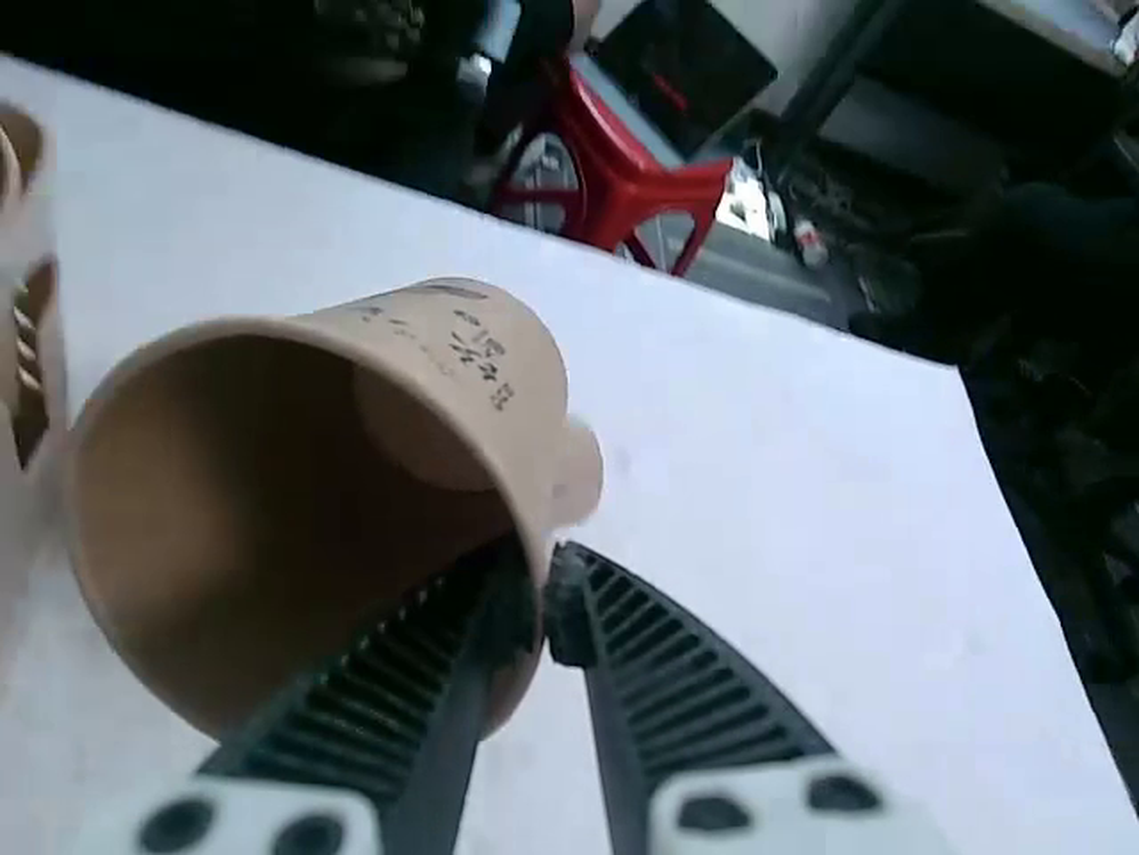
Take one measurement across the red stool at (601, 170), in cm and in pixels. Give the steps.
True size ≈ 36.7 cm
Edges: (524, 133), (712, 223)
Size in pixels = √((712 − 524)² + (223 − 133)²) = 208 px
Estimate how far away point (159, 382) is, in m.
0.135
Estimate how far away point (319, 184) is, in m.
0.465
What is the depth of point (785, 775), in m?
0.080
